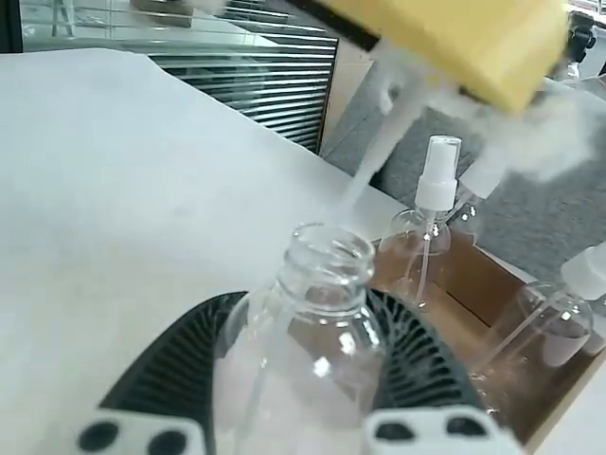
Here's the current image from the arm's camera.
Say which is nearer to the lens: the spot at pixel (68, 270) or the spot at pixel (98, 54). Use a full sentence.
In this photo, of the spot at pixel (68, 270) and the spot at pixel (98, 54), the one closer to the camera is the spot at pixel (68, 270).
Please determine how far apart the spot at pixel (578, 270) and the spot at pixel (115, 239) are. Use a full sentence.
The distance of the spot at pixel (578, 270) from the spot at pixel (115, 239) is about 29.8 cm.
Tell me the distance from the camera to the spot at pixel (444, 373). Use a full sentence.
The distance between the camera and the spot at pixel (444, 373) comes out to 9.9 cm.
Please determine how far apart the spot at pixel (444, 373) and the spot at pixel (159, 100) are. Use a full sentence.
The direct distance between the spot at pixel (444, 373) and the spot at pixel (159, 100) works out to 55.2 cm.
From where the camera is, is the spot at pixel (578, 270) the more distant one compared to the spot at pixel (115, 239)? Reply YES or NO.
NO
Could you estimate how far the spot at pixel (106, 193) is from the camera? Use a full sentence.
The camera sees the spot at pixel (106, 193) at a depth of 36.3 cm.
